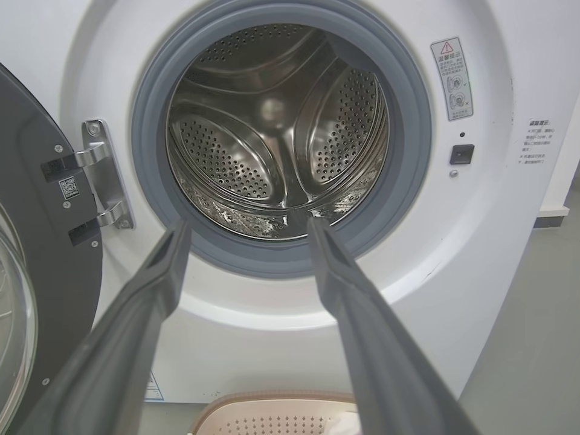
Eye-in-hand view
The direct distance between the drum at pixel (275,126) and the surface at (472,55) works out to 46 cm.
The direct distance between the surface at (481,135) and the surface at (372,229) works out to 16 cm.
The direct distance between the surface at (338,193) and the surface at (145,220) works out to 52 cm.
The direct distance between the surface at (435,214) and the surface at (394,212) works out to 5 cm.
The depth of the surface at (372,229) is 39 cm.
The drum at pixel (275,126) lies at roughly 71 cm from the camera.
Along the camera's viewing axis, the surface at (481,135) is 34 cm out.
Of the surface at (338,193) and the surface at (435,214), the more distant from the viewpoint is the surface at (338,193).
